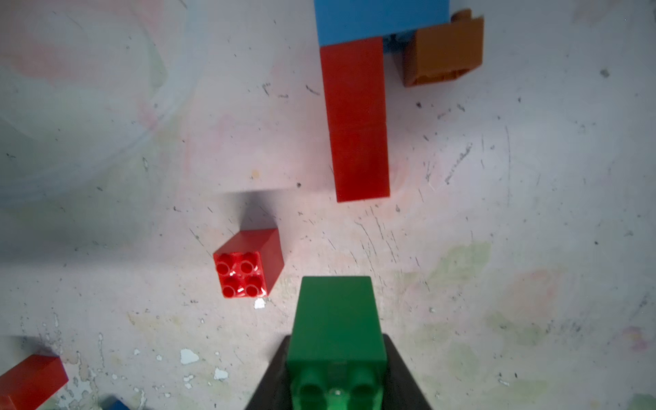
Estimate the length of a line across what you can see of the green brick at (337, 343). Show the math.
Real span ≈ 3.1 cm
Endpoints: (290, 343), (384, 343)
Span in pixels = 384 - 290 = 94 px
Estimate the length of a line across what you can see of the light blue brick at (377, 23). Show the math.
Real span ≈ 6.3 cm
Endpoints: (316, 23), (443, 23)
Span in pixels = 443 - 316 = 127 px
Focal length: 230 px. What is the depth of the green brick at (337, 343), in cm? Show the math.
Distance from the camera = focal length × real span / span in pixels = 230 × 3.1 / 94 = 7.6 cm
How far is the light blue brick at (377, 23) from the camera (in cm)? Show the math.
Distance from the camera = focal length × real span / span in pixels = 230 × 6.3 / 127 = 11.4 cm
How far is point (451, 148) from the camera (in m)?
0.157
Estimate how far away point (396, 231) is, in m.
0.176
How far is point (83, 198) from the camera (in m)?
0.192
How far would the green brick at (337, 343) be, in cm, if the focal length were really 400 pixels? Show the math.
Distance from the camera = focal length × real span / span in pixels = 400 × 3.1 / 94 = 13.2 cm
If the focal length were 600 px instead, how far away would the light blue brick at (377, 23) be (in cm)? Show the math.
Distance from the camera = focal length × real span / span in pixels = 600 × 6.3 / 127 = 29.8 cm
